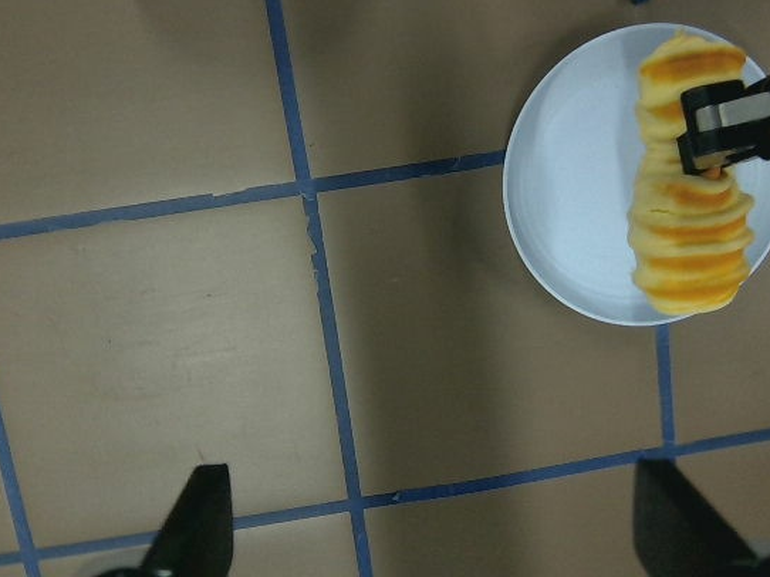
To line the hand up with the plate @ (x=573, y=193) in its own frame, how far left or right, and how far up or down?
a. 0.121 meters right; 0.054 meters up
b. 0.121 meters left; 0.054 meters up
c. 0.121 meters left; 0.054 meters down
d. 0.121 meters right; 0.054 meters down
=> a
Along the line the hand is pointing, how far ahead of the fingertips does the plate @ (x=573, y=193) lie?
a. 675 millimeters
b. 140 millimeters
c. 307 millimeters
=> c
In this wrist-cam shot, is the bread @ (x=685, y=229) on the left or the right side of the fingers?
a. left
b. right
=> b
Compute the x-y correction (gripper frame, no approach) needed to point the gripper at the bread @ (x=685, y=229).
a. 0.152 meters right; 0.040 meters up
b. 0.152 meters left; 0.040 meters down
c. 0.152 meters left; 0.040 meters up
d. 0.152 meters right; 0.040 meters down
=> a
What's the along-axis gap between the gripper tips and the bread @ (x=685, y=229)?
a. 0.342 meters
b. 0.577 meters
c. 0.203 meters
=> c
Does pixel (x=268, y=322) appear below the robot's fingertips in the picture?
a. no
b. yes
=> a
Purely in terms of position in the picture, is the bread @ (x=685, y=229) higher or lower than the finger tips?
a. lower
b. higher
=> b
